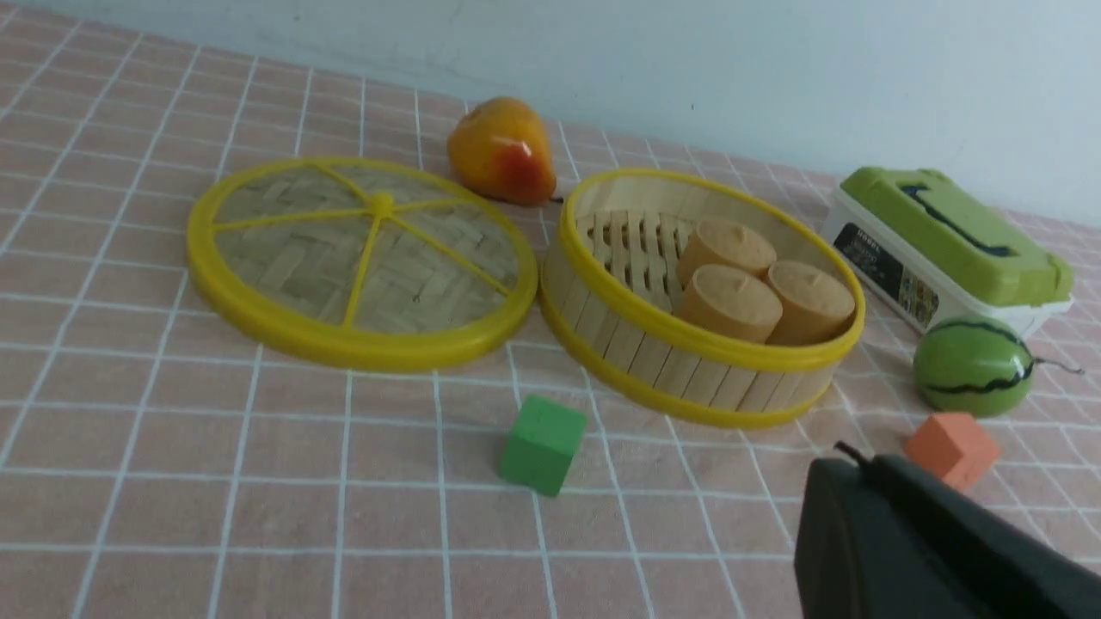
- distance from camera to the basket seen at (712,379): 46.1 cm.
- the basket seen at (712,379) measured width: 19.7 cm.
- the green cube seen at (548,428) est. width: 3.4 cm.
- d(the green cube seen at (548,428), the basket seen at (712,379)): 11.8 cm.
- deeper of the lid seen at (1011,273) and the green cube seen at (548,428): The lid.
